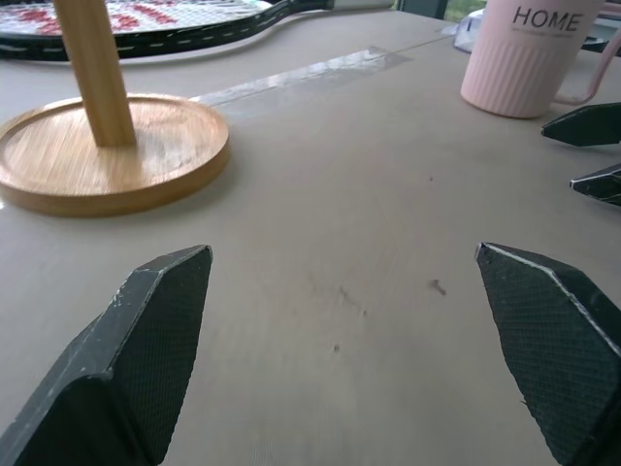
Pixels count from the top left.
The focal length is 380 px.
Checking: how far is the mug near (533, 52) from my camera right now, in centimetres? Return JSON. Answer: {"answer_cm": 27.5}
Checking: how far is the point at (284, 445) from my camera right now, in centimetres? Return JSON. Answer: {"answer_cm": 10.9}
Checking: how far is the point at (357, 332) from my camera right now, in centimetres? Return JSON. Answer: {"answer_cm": 14.0}
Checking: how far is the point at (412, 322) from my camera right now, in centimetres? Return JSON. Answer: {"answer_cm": 14.5}
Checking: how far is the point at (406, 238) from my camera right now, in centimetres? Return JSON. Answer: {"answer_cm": 18.4}
